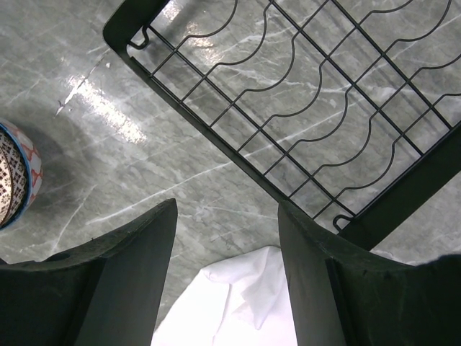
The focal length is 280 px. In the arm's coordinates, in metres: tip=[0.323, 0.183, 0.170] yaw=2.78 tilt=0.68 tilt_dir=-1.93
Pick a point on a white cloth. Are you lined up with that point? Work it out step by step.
White cloth: at (235, 302)
Where the gripper would land if it went straight down: (232, 160)
Error right in the picture ~ 0.004 m
Error up in the picture ~ -0.169 m
Picture right, in the arm's axes = (cos(yaw), sin(yaw)) = (cos(2.78), sin(2.78)) = (-0.935, 0.354)
Picture up, in the arm's axes = (-sin(yaw), cos(yaw)) = (-0.354, -0.935)
Move = error right * picture right + error up * picture up = 0.004 * (-0.935, 0.354) + (-0.169) * (-0.354, -0.935) = (0.056, 0.159) m
Goal = tip + move = (0.323, 0.183) + (0.056, 0.159) = (0.379, 0.342) m
Distance to move = sqrt(0.056**2 + 0.159**2) = 0.169 m
Lined up (within 0.02 m)? 0.169 >= 0.02, so no
